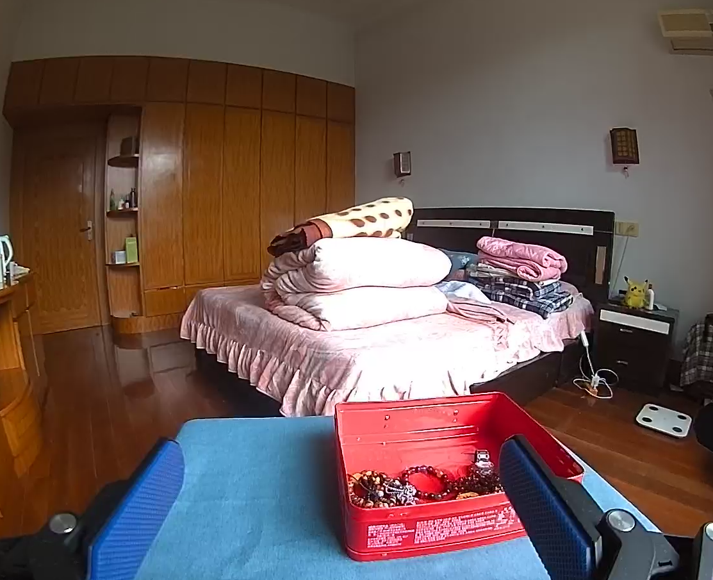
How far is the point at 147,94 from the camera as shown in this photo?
2809mm

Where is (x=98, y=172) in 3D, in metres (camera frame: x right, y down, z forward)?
(-2.425, -1.183, 3.065)

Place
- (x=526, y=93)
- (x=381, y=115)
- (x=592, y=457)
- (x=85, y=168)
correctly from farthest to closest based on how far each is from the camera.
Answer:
1. (x=381, y=115)
2. (x=85, y=168)
3. (x=526, y=93)
4. (x=592, y=457)

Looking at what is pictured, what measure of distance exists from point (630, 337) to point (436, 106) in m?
2.517

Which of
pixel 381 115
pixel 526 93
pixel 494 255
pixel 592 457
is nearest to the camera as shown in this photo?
pixel 592 457

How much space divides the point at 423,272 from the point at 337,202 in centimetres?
274.7

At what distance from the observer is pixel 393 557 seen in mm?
302

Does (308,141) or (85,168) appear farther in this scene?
(308,141)

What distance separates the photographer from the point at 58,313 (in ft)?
9.751

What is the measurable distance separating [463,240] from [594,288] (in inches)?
45.82

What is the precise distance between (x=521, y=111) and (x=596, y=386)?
204.3cm

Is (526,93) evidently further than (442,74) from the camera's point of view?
No

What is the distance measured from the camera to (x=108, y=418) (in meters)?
1.562

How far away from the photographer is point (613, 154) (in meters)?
2.112

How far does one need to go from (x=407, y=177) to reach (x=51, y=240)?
135.85 inches

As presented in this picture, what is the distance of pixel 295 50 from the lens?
11.760 ft

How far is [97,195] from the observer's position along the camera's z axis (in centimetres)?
310.3

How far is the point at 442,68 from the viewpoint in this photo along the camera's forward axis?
313.2cm

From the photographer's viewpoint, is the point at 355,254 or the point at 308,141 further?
the point at 308,141

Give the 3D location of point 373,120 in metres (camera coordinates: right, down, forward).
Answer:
(0.187, -1.804, 3.913)

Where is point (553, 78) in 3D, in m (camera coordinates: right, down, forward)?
(1.461, -1.597, 2.356)

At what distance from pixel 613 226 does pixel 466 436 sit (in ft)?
7.637

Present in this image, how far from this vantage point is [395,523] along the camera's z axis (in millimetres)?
296
